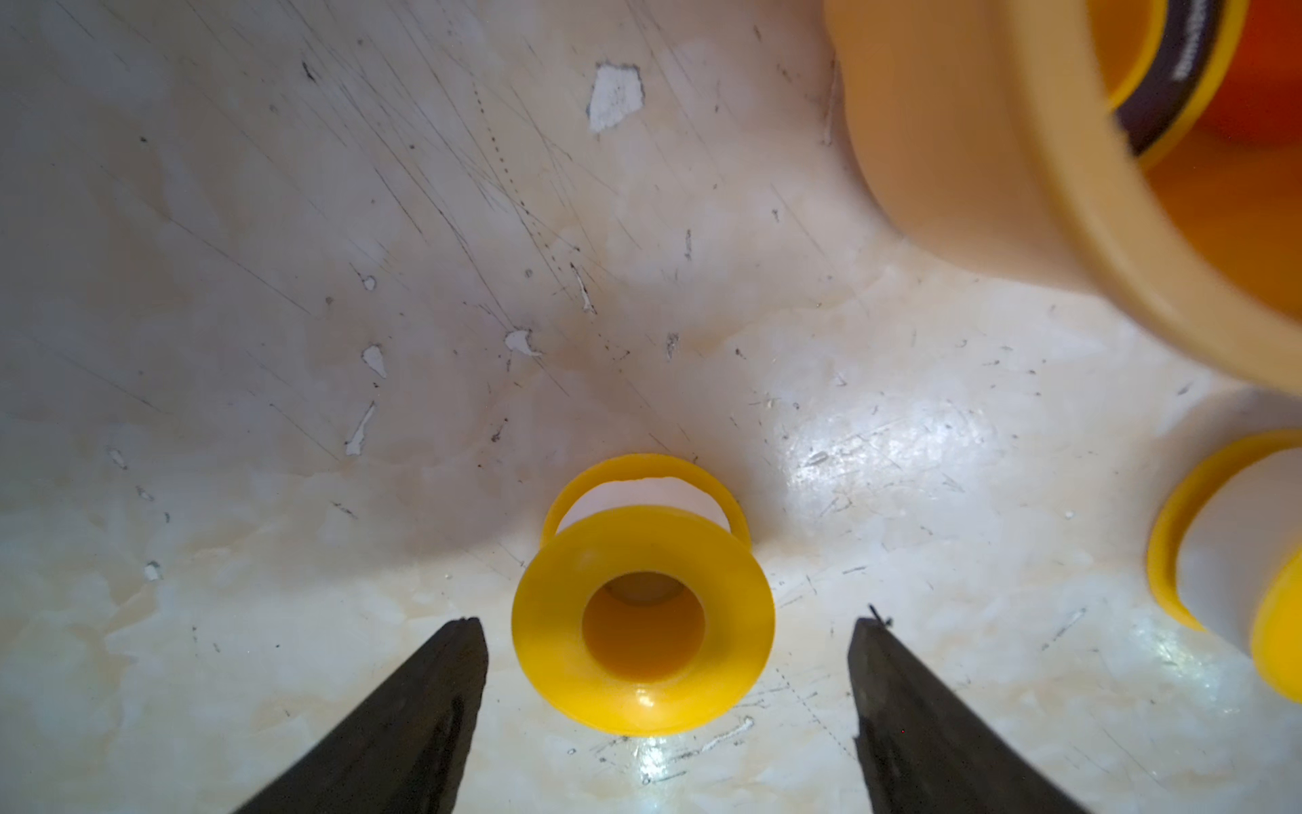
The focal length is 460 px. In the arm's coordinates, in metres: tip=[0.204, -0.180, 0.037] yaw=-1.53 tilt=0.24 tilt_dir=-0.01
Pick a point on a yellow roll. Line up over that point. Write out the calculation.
Yellow roll: at (642, 557)
Spot straight below the gripper: (654, 565)
Gap right in the picture ≈ -0.002 m
Gap up in the picture ≈ 0.018 m
Picture right, in the arm's axes = (cos(yaw), sin(yaw)) = (cos(-1.53), sin(-1.53)) = (0.041, -0.999)
Picture up, in the arm's axes = (-sin(yaw), cos(yaw)) = (0.999, 0.041)
Move = gap right × picture right + gap up × picture up = -0.002 × (0.041, -0.999) + 0.018 × (0.999, 0.041) = (0.018, 0.003) m
Goal = tip + move = (0.204, -0.180) + (0.018, 0.003) = (0.222, -0.177) m
Length of the move = √(0.018² + 0.003²) = 0.018 m
Lined up before the move (within 0.02 m)? 0.018 < 0.02, so yes
